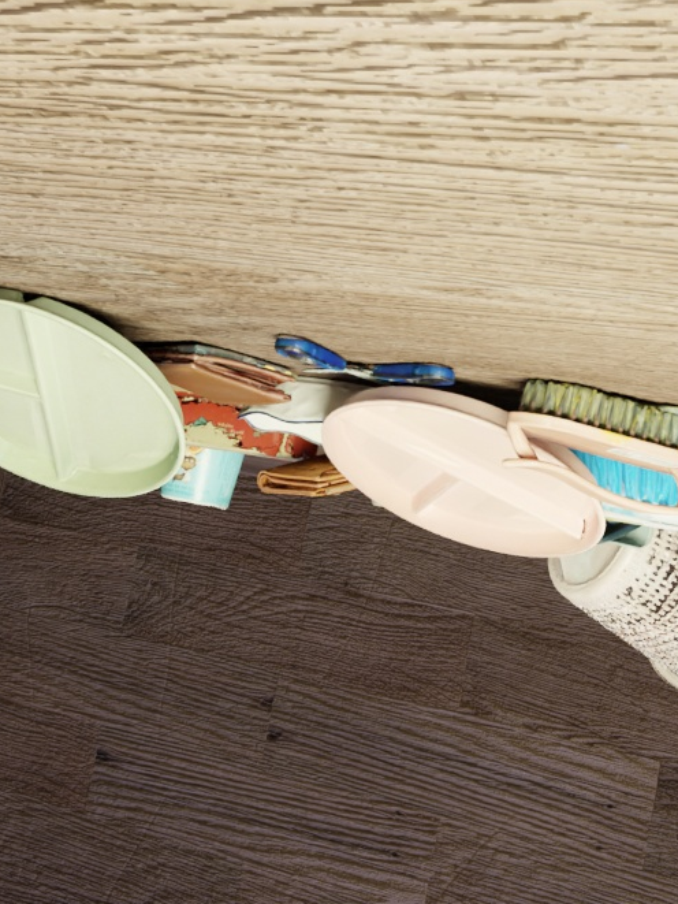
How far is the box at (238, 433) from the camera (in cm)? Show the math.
Edge pixels: (180, 405), (316, 451)
True size: about 15.0 cm
Size in pixels = sqrt((316 - 180)^2 + (451 - 405)^2) = 144 px
Focal length: about 1250 px
Depth = focal length * true size / size in pixels = 1250 * 15.0 / 144 = 130.2 cm
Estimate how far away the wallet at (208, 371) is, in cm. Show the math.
Edge pixels: (140, 344), (291, 381)
True size: about 12.7 cm
Size in pixels = sqrt((291 - 140)^2 + (381 - 344)^2) = 155 px
Depth = focal length * true size / size in pixels = 1250 * 12.7 / 155 = 102.4 cm
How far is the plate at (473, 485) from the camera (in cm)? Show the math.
Edge pixels: (321, 428), (605, 523)
True size: about 23.1 cm
Size in pixels = sqrt((605 - 321)^2 + (523 - 428)^2) = 299 px
Depth = focal length * true size / size in pixels = 1250 * 23.1 / 299 = 96.6 cm
